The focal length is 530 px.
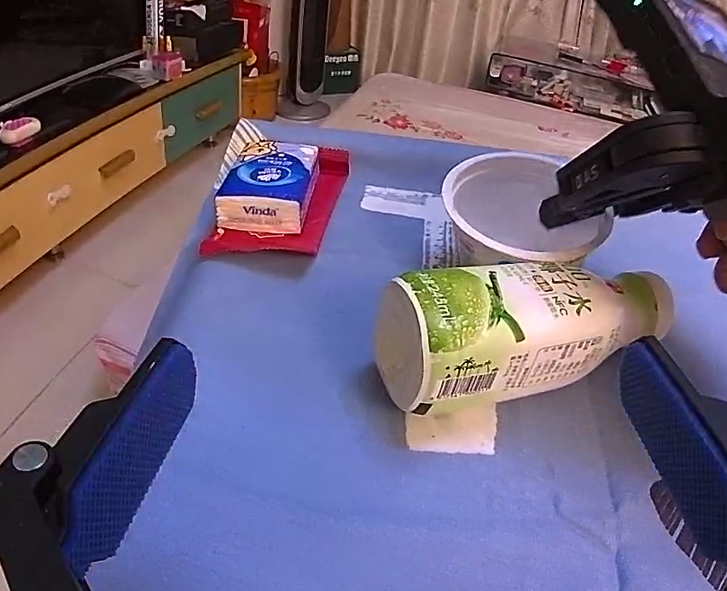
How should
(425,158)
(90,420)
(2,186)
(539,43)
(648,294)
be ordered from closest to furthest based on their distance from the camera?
(90,420), (648,294), (425,158), (2,186), (539,43)

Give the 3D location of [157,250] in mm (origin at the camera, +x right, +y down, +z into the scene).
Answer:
(-608, -115, 1464)

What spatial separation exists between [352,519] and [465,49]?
2.73 m

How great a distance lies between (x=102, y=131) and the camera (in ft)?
4.36

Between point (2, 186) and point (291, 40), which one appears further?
point (291, 40)

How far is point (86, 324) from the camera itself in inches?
47.57

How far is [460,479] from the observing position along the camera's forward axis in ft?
0.65

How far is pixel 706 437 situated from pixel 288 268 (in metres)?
0.24

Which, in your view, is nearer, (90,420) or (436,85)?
(90,420)

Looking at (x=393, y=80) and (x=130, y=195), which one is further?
(x=393, y=80)

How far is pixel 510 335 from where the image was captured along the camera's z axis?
19.2 cm

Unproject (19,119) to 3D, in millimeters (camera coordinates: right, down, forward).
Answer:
(-959, -432, 1158)

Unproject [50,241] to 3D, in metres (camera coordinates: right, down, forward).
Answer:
(-0.864, -0.113, 1.263)

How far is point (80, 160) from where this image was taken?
128.1 cm

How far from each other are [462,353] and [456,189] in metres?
0.12

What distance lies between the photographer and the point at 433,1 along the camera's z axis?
238.0 centimetres

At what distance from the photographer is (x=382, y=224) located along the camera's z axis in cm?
33.3

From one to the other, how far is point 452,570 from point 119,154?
156.3 cm

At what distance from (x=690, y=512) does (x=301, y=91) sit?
8.005 feet

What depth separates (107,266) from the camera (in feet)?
4.54

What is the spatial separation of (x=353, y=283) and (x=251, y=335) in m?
0.07

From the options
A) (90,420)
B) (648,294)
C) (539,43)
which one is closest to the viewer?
(90,420)

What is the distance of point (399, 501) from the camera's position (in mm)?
190
